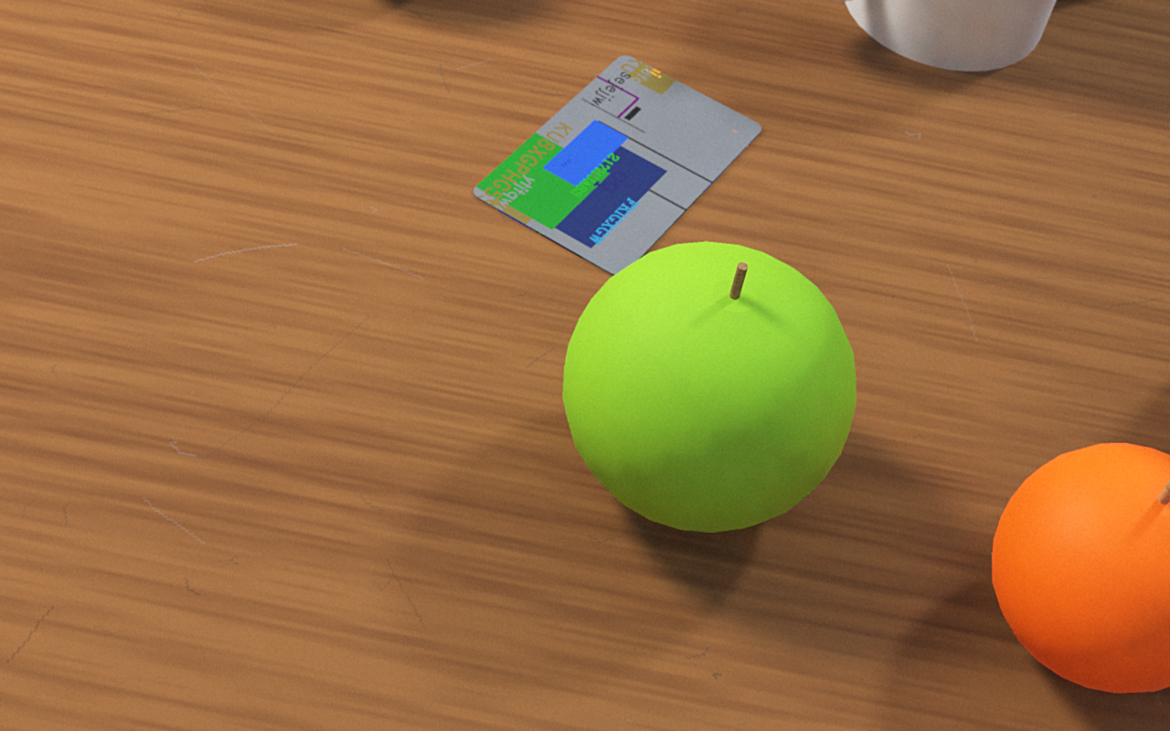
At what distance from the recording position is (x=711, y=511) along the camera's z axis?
403 mm

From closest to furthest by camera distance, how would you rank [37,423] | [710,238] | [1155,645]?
1. [1155,645]
2. [37,423]
3. [710,238]

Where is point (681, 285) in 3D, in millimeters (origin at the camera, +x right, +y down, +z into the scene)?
(23, -19, 401)

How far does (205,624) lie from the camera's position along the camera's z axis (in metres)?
0.40

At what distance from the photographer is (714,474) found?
1.295ft

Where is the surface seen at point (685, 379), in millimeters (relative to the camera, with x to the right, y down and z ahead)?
(23, 3, 390)

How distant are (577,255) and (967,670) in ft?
0.53

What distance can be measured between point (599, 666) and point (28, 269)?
7.61 inches

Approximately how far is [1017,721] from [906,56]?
25.0 centimetres

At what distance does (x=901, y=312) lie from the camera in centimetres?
49.7

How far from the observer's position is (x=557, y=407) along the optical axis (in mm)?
457

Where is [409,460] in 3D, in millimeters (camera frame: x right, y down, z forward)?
(-45, 24, 440)

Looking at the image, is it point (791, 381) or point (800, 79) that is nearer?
point (791, 381)

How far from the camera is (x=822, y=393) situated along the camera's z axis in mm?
398

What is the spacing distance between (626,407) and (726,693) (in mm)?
74

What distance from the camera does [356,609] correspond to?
1.344 ft

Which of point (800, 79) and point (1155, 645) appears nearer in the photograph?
point (1155, 645)

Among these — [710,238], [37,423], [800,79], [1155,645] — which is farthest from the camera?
[800,79]

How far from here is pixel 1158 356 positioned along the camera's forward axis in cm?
49.8

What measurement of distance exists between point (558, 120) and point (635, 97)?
2.9 centimetres

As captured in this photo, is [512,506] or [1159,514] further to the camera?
[512,506]

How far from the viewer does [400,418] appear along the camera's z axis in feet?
1.47

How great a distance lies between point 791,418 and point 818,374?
13 millimetres
